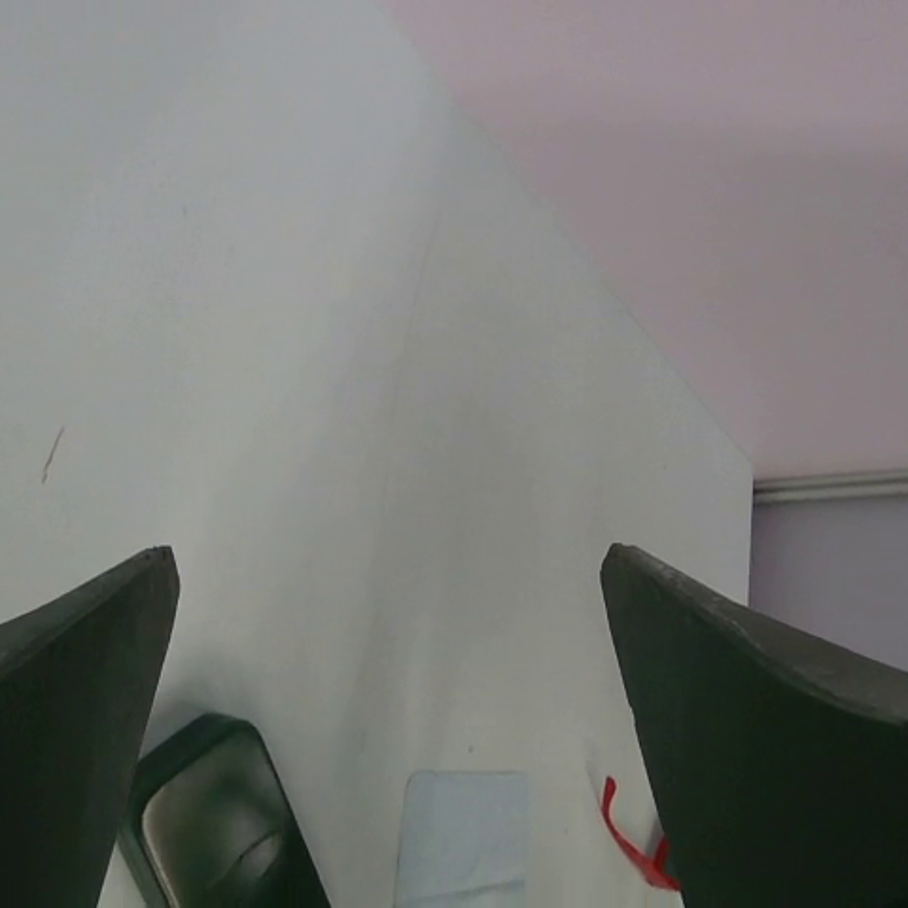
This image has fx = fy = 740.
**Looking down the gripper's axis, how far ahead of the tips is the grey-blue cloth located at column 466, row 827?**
That'd be 4.1 centimetres.

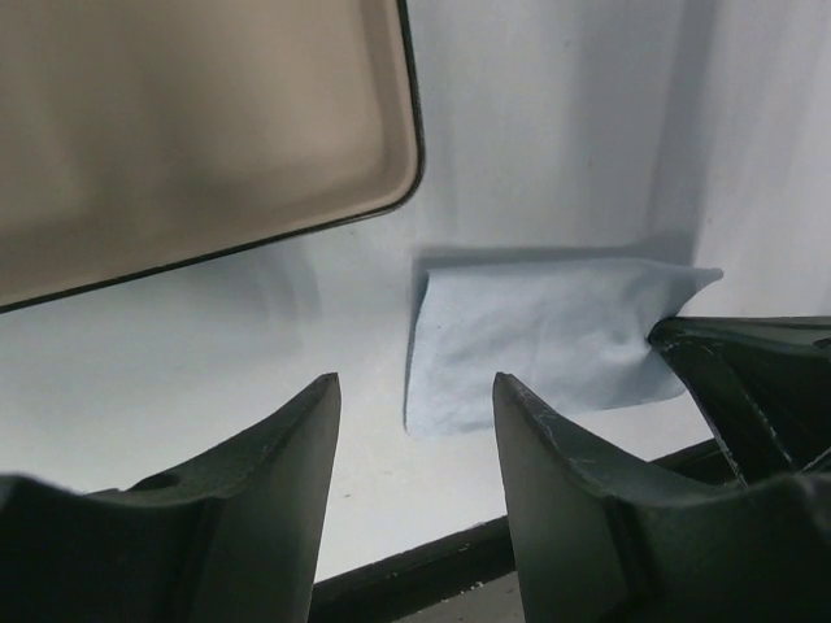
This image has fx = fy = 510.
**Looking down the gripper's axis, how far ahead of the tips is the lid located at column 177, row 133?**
That'd be 3.3 centimetres.

